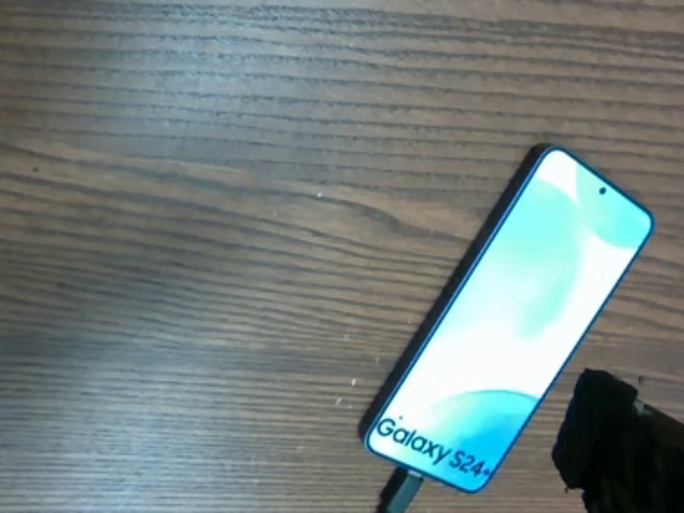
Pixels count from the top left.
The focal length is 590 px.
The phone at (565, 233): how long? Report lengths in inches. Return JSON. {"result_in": 6.1}
